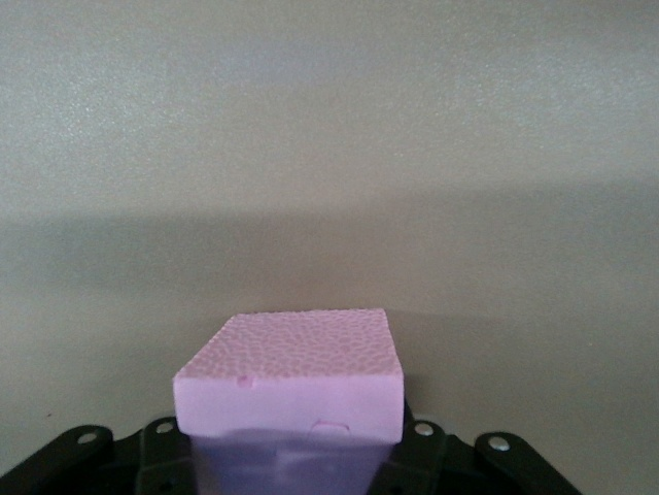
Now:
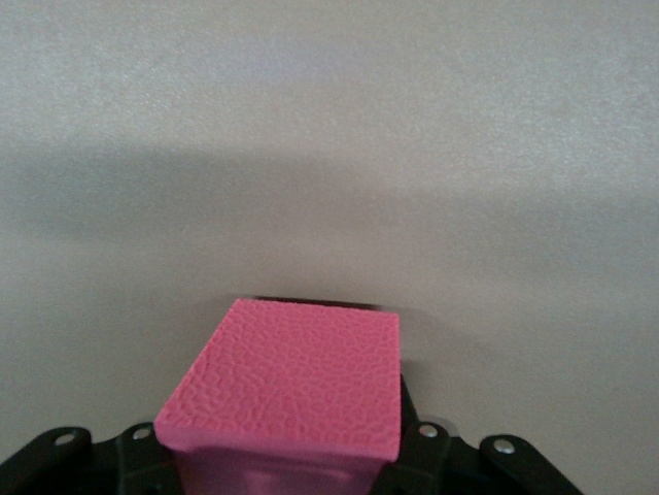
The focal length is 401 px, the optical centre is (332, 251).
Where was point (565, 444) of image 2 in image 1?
[509, 140]
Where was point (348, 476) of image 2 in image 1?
moved
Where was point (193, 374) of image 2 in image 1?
moved
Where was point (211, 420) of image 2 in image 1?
moved
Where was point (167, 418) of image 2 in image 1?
moved
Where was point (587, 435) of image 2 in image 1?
[532, 121]
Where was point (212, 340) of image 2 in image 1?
moved
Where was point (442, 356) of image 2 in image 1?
[338, 47]
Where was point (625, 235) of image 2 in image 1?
out of view
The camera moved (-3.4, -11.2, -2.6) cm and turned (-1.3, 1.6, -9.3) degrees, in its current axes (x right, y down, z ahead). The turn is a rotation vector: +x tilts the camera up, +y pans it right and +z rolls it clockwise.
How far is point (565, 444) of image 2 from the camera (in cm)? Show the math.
Same point in image 1: (509, 140)
Lens distortion: small
Corrected for the turn = (509, 140) rotated by (1.3, -1.6, 9.3) degrees = (513, 161)
Parallax in y = 161 - 444 = -283 px
Pixels from centre = 161 - 251 = -90 px
Depth = (focal length · move down - pixels from centre · move ahead) / parallax = (401 · (-11.2) - (-90) · (-2.6)) / (-283) = (-4491.2 - 234) / (-283) = -4725.2 / (-283) = 16.7 cm
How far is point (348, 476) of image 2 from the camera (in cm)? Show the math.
Same point in image 1: it moved, so can't triangulate
Estimated depth ≈ 9.6 cm
